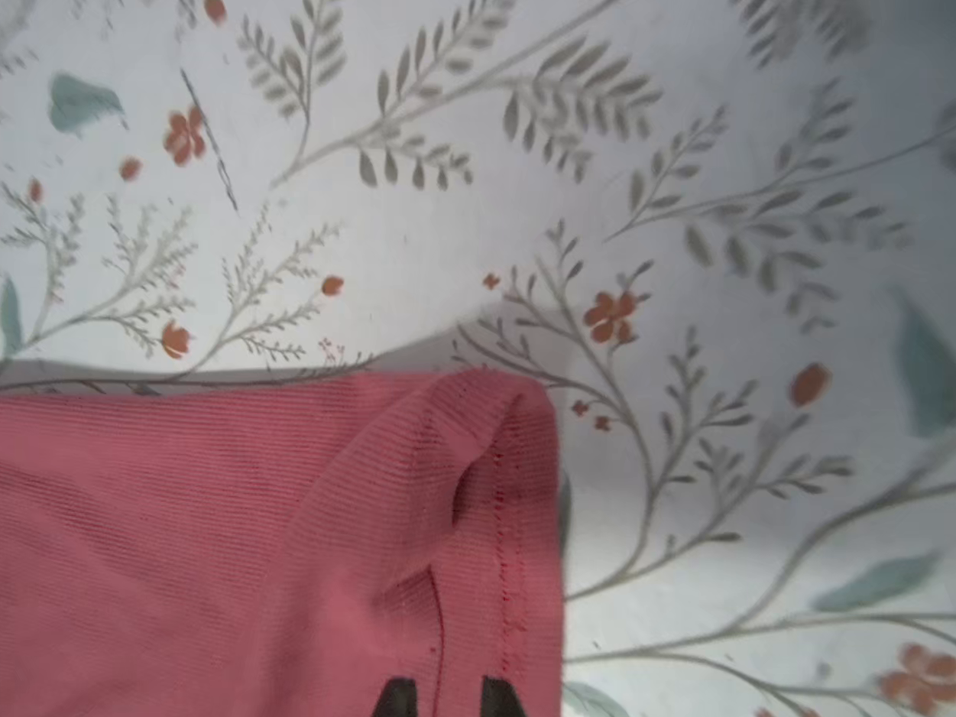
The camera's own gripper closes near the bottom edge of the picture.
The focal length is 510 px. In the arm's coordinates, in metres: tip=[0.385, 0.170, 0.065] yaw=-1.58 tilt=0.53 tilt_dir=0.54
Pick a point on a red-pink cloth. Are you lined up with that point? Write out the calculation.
Red-pink cloth: pixel (75, 618)
Going straight down, the gripper lands at: (496, 610)
Error right in the picture ~ -0.151 m
Error up in the picture ~ -0.017 m
Picture right, in the arm's axes = (cos(yaw), sin(yaw)) = (cos(-1.58), sin(-1.58)) = (-0.009, -1.000)
Picture up, in the arm's axes = (-sin(yaw), cos(yaw)) = (1.000, -0.009)
Move = error right * picture right + error up * picture up = -0.151 * (-0.009, -1.000) + (-0.017) * (1.000, -0.009) = (-0.016, 0.151) m
New position = tip + move = (0.385, 0.170) + (-0.016, 0.151) = (0.369, 0.321) m
Length of the move = sqrt((-0.016)**2 + 0.151**2) = 0.152 m
Lined up (within 0.02 m)? 0.152 >= 0.02, so no
